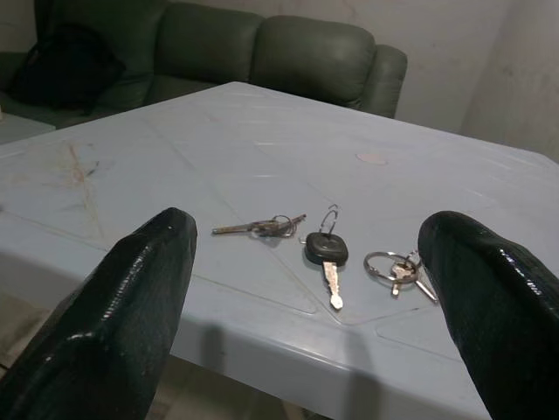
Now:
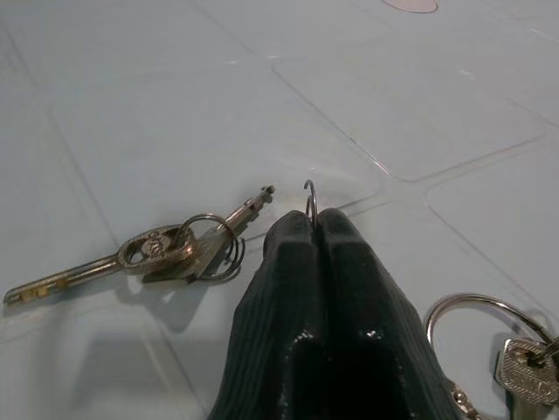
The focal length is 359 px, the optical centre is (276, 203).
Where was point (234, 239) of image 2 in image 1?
[290, 228]
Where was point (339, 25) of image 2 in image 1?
[332, 170]
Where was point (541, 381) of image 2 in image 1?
[405, 270]
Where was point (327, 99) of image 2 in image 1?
[326, 195]
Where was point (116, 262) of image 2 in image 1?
[249, 228]
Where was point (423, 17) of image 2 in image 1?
[377, 170]
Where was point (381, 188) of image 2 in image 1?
[349, 223]
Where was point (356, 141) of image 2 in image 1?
[339, 209]
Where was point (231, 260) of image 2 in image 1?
[289, 233]
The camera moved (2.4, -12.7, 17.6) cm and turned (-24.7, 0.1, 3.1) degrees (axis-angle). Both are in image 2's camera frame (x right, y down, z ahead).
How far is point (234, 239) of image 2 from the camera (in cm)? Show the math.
Match in image 1: (290, 228)
Lens distortion: small
Without the rotation = (290, 228) rotated by (24.7, -0.1, -3.1) degrees = (287, 66)
Parallax in y = 66 - 239 = -173 px
Pixels from centre = 66 - 203 = -137 px
Depth = (focal length * move down - pixels from centre * move ahead) / parallax = (359 * (-12.7) - (-137) * 17.6) / (-173) = (-4559.3 - (-2411.2)) / (-173) = -2148.1 / (-173) = 12.4 cm
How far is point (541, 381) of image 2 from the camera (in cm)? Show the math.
Match in image 1: (405, 270)
Lens distortion: small
Without the rotation = (405, 270) rotated by (24.7, -0.1, -3.1) degrees = (406, 105)
Parallax in y = 105 - 381 = -276 px
Pixels from centre = 105 - 203 = -98 px
Depth = (focal length * move down - pixels from centre * move ahead) / parallax = (359 * (-12.7) - (-98) * 17.6) / (-276) = (-4559.3 - (-1724.8)) / (-276) = -2834.5 / (-276) = 10.3 cm
